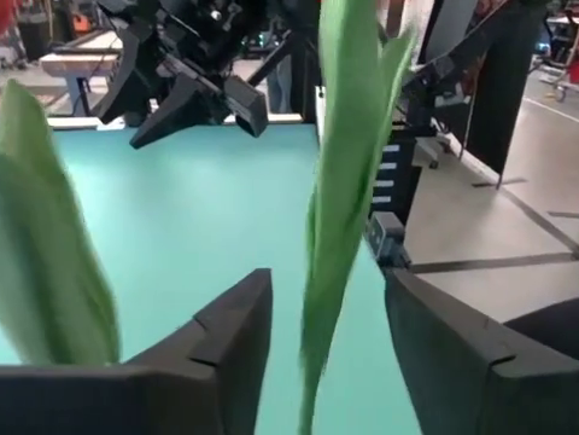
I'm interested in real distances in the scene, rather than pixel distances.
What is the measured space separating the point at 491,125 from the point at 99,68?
7.817 feet

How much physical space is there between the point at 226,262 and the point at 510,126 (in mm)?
2583

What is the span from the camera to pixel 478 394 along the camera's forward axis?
6.2 centimetres

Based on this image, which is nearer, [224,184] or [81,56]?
[224,184]

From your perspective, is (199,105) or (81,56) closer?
(199,105)

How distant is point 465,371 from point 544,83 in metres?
6.373

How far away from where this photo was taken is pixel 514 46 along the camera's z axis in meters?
2.317

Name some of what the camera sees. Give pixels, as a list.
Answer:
- flat green tulip stem [339,181]

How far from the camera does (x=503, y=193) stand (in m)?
2.514

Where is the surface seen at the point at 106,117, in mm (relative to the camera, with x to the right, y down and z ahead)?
(-159, -87, 343)

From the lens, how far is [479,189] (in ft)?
8.392

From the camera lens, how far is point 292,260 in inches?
18.71

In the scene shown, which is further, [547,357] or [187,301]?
[187,301]

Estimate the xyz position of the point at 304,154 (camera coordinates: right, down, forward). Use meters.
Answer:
(0.029, -0.121, 0.753)

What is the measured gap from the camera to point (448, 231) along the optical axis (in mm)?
2106

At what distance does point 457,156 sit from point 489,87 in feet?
1.992

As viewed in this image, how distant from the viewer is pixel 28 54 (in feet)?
16.340

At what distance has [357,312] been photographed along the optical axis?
401 millimetres
